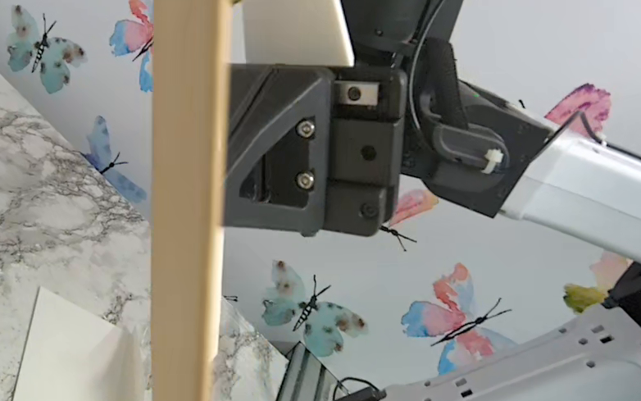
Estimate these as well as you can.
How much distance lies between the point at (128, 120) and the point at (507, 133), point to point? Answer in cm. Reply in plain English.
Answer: Around 62.5 centimetres, point to point.
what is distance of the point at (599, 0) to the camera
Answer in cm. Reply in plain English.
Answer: Estimated at 70.9 centimetres.
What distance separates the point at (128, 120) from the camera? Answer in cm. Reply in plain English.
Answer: Roughly 81.0 centimetres.
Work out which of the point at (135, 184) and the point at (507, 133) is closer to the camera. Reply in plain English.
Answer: The point at (507, 133) is closest.
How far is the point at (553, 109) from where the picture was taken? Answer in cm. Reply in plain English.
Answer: 74.1 centimetres from the camera.
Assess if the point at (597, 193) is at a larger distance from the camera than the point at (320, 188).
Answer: Yes.
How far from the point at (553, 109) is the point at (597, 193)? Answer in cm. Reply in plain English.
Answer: Around 41.4 centimetres.
